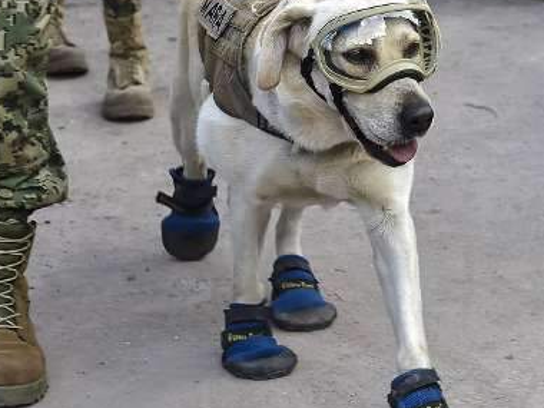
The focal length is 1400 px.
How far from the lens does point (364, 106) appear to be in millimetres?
2480

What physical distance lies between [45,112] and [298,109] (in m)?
0.59

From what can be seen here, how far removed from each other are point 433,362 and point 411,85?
2.68ft

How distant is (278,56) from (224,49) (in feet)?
0.99

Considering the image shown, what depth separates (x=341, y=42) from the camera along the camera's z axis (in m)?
2.49

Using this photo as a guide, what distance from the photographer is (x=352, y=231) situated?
3.82 m

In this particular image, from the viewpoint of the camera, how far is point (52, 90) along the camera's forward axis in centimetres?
514

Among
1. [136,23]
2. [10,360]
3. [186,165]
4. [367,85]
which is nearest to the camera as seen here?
[367,85]

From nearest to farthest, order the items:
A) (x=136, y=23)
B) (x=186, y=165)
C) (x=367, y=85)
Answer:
(x=367, y=85) < (x=186, y=165) < (x=136, y=23)

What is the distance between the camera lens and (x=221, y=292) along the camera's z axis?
3471 mm

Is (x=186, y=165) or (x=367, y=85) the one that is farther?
(x=186, y=165)

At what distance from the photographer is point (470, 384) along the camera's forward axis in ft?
9.69

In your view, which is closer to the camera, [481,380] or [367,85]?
[367,85]

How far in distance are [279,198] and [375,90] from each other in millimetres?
507

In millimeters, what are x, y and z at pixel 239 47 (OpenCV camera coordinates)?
(-65, -317, 2837)

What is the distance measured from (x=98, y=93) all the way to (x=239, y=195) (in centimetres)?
229

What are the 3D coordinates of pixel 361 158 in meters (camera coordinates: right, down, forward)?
(0.17, -0.09, 2.73)

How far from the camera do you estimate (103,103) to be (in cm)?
482

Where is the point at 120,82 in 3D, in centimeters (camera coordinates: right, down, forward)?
(-52, -42, 480)

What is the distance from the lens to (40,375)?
2.93 meters

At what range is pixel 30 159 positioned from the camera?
2902 mm

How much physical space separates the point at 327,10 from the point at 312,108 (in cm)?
21
